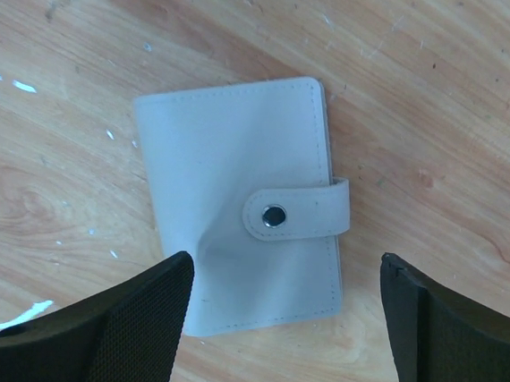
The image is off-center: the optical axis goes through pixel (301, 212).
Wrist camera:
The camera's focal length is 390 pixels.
Q1. Give the 3D coordinates of the pale whitish strip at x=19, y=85 relative to the camera origin, in centimetres, with the axis convention x forward, y left, z up.
A1. (15.8, 11.7, 5.3)

